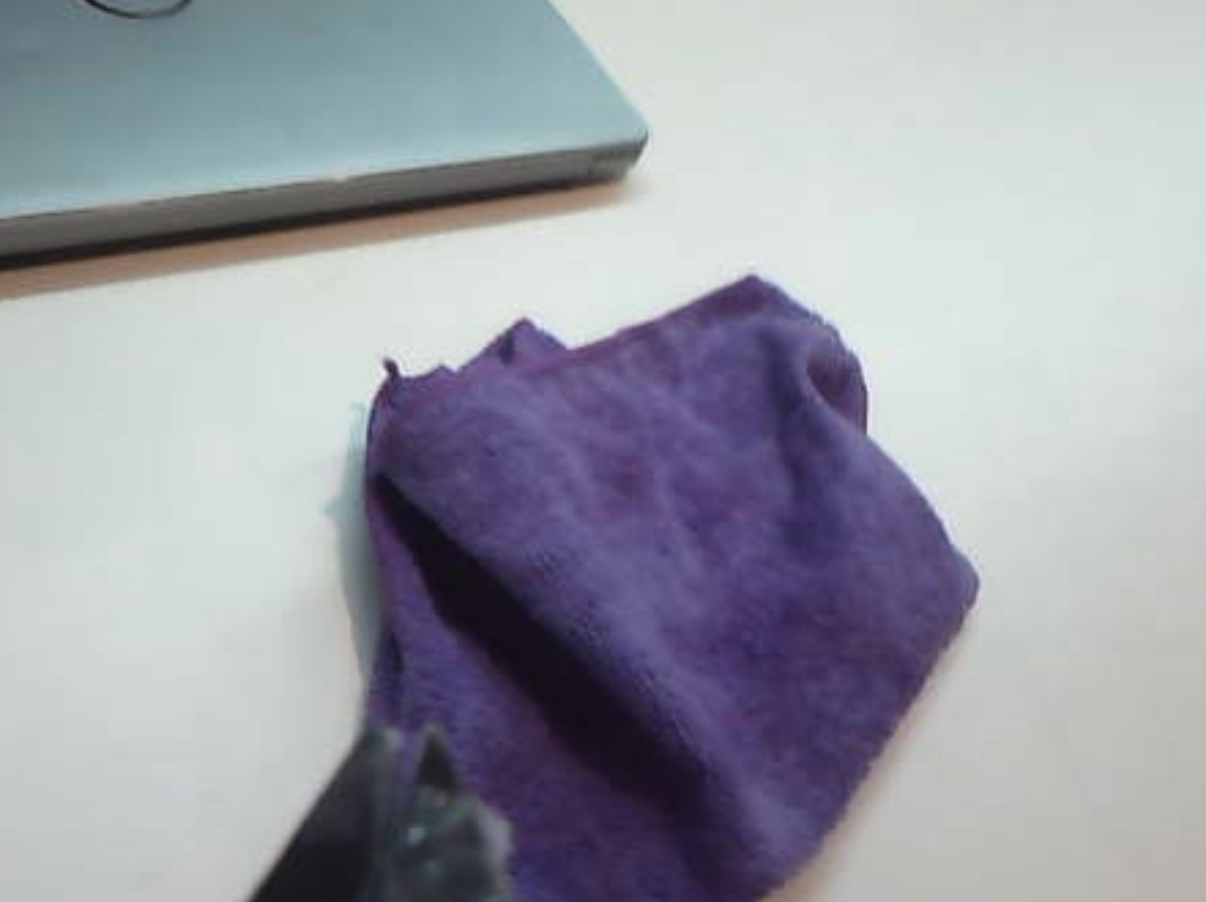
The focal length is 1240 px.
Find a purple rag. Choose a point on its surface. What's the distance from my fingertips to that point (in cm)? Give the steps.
Where the fingertips would meet: pixel (402, 782), depth ≈ 9.5 cm
Purple rag: pixel (674, 597), depth ≈ 31.8 cm
Forward = object depth − fingertip depth = 31.8 − 9.5 = 22.3 cm
Right of the fingertips ≈ 4.8 cm
Down from the fingertips ≈ 4.2 cm
Total distance = √(forward² + right² + down²) = √(22.3² + 4.8² + 4.2²) = 23.2 cm
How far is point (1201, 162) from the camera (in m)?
0.58
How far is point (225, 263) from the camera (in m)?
0.39
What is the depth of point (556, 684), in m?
0.29
